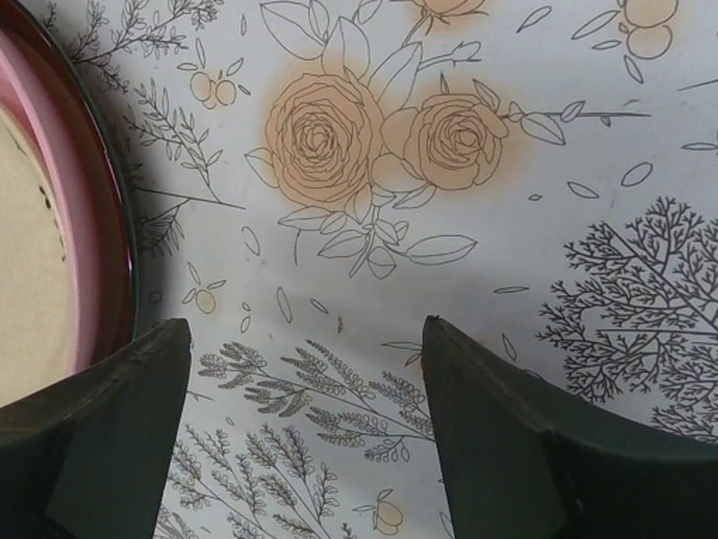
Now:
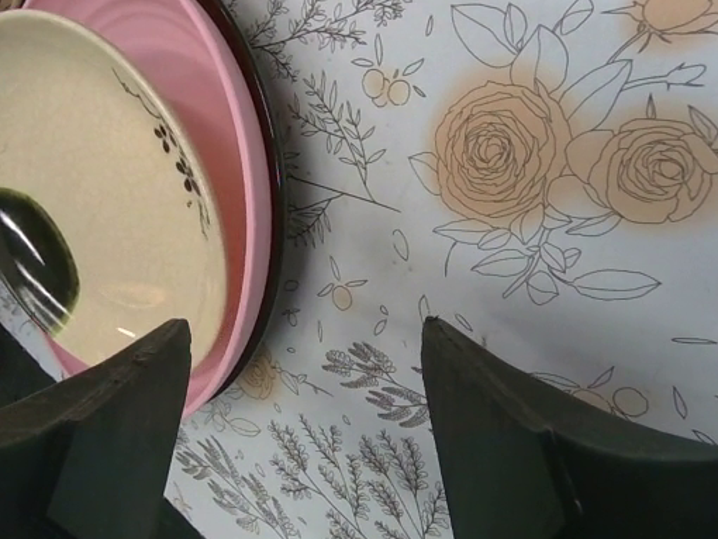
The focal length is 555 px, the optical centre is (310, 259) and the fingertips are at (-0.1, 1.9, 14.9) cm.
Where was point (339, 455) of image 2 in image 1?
[230, 457]
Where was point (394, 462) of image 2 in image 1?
[281, 453]
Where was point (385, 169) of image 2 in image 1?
[224, 169]
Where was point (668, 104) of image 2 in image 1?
[456, 80]
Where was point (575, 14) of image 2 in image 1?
[368, 4]
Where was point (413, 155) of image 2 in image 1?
[248, 152]
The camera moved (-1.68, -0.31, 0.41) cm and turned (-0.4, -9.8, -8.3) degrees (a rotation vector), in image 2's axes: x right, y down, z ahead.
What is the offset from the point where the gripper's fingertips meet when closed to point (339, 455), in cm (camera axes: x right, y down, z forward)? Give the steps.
Match in image 1: (230, 457)
Lens distortion: small
Corrected for the turn = (230, 457) rotated by (0.4, 9.8, 8.3) degrees = (298, 443)
Parallax in x = 298 - 339 = -41 px
Pixels from centre = 298 - 310 = -12 px
Depth = (focal length * move right - pixels from centre * move ahead) / parallax = (555 * (-1.68) - (-12) * 0.41) / (-41) = (-932.4 - (-4.92)) / (-41) = -927.48 / (-41) = 22.6 cm
Right of the camera = (x - centre x) * depth / focal length = (339 - 310) * 22.6 / 555 = 1.2 cm
Down from the camera = (y - centre y) * depth / focal length = (455 - 259) * 22.6 / 555 = 8.0 cm
From the fingertips = (right, down, depth) - fingertips = (1.2, 8.0, 22.6) - (-0.1, 1.9, 14.9) = (1.3, 6.1, 7.7) cm
Between the fingers? no
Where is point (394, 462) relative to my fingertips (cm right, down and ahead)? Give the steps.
Match in image 1: (281, 453)
Lens distortion: small
Corrected for the turn = (281, 453) rotated by (0.4, 9.8, 8.3) degrees = (348, 450)
Parallax in x = 348 - 394 = -46 px
Pixels from centre = 348 - 310 = 38 px
Depth = (focal length * move right - pixels from centre * move ahead) / parallax = (555 * (-1.68) - 38 * 0.41) / (-46) = (-932.4 - 15.58) / (-46) = -947.98 / (-46) = 20.6 cm
Right of the camera = (x - centre x) * depth / focal length = (394 - 310) * 20.6 / 555 = 3.1 cm
Down from the camera = (y - centre y) * depth / focal length = (462 - 259) * 20.6 / 555 = 7.5 cm
From the fingertips = (right, down, depth) - fingertips = (3.1, 7.5, 20.6) - (-0.1, 1.9, 14.9) = (3.2, 5.6, 5.7) cm
Between the fingers? no
